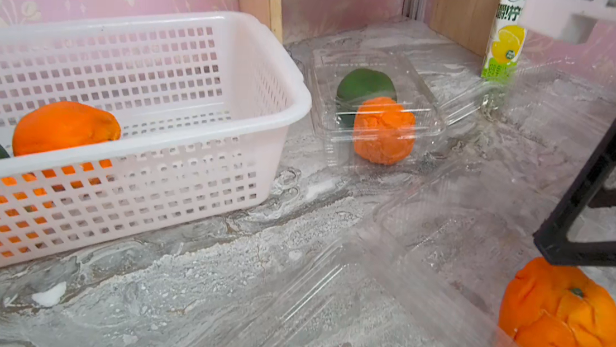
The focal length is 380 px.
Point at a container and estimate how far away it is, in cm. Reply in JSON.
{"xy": [329, 67], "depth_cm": 61.0}
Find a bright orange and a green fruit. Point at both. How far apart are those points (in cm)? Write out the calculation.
Bright orange: at (559, 317), depth ≈ 20.3 cm
Green fruit: at (366, 84), depth ≈ 43.5 cm
Offset across the image ≈ 18.2 cm
Depth offset = 43.5 - 20.3 = 23.2 cm
Straight-line distance = √(offset across the image² + depth offset²) = √(18.2² + 23.2²) = 29.5 cm
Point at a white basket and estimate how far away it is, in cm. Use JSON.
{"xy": [199, 84], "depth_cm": 47.1}
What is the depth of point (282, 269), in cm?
29.7
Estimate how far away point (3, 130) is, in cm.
40.7
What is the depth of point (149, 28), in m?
0.430
